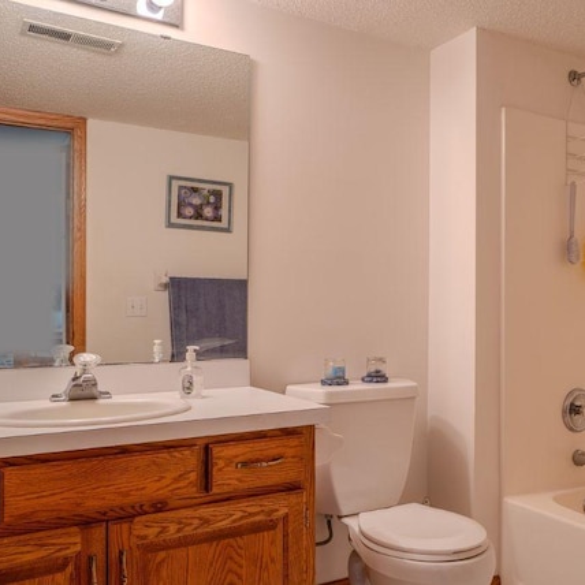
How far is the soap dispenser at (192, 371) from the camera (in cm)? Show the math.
Endpoints: (191, 345), (191, 398)
True size: about 16.4 cm
Size in the image = 398 - 345 = 53 px
Focal length: about 660 px
Depth = focal length * true size / size in the image = 660 * 16.4 / 53 = 204.2 cm
